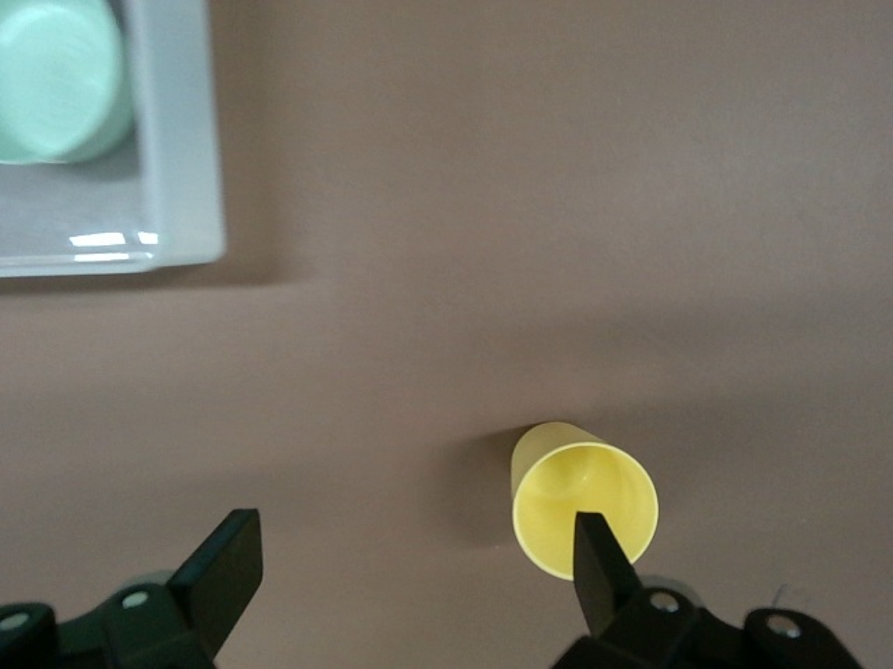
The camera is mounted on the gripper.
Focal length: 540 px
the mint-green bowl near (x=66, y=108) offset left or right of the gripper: left by 23 centimeters
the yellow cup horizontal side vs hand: right
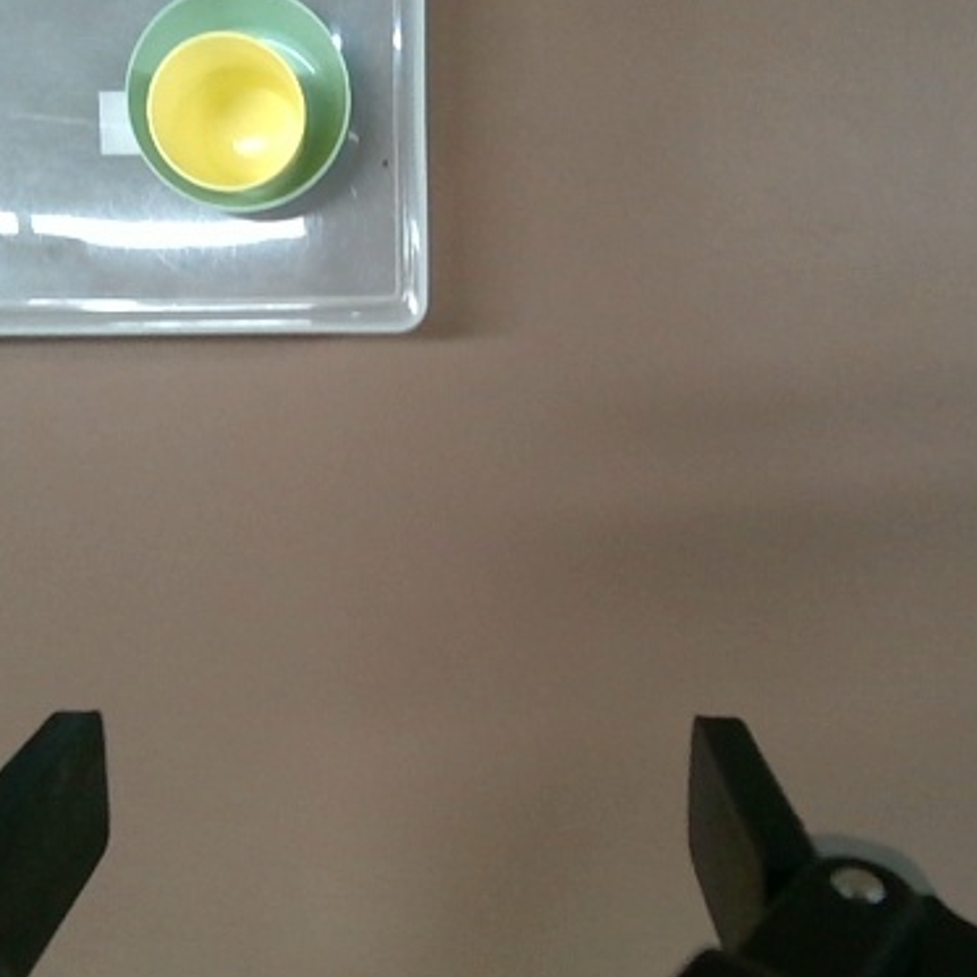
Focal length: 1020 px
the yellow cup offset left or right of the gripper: left by 11 centimeters
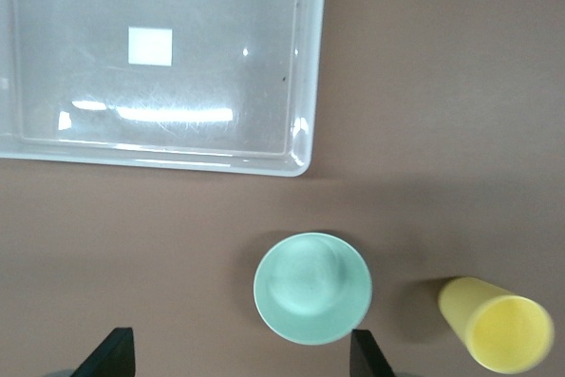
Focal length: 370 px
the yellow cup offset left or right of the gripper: right by 26 centimeters
